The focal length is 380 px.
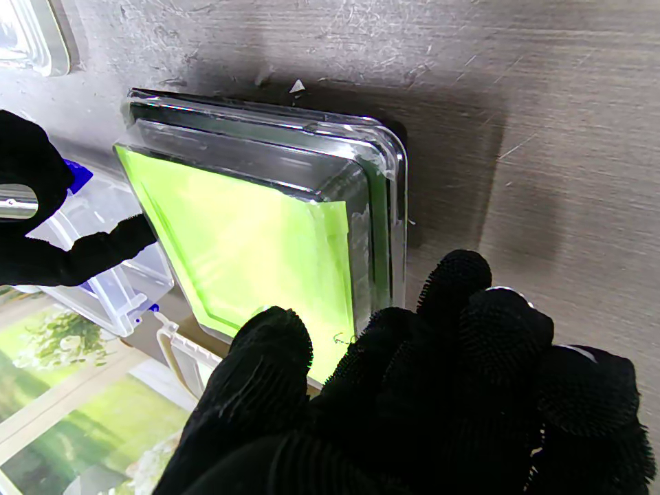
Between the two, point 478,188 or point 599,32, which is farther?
point 478,188

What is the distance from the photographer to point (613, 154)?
11.9 centimetres

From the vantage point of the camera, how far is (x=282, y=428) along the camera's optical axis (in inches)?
3.22

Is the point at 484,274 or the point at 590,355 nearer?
the point at 590,355

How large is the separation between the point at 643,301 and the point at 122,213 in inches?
13.94

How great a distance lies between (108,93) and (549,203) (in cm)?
27.6

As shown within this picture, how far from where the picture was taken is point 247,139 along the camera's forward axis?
15.3 cm

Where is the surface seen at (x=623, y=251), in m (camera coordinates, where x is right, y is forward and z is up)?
(0.111, 0.133, -0.001)

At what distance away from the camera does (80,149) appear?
13.10 inches

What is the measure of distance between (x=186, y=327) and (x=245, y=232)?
15.9 cm

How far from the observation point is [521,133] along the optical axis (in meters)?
0.133

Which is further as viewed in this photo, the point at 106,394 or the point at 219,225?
the point at 106,394

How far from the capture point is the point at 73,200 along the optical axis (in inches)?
11.74

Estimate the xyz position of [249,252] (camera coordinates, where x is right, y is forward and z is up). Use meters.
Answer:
(-0.037, 0.177, -0.003)

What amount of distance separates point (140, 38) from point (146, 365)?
0.506 meters

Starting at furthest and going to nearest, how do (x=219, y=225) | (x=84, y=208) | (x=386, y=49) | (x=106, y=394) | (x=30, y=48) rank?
1. (x=106, y=394)
2. (x=84, y=208)
3. (x=30, y=48)
4. (x=219, y=225)
5. (x=386, y=49)

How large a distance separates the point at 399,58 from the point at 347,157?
0.156 ft

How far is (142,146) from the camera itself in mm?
174

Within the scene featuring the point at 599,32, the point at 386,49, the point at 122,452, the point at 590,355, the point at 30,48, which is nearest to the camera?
the point at 590,355

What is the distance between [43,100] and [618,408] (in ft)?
1.348

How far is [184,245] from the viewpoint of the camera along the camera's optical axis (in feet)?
0.685

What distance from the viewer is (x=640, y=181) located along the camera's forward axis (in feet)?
0.390

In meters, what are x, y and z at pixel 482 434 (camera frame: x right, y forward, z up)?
(0.038, 0.088, -0.046)
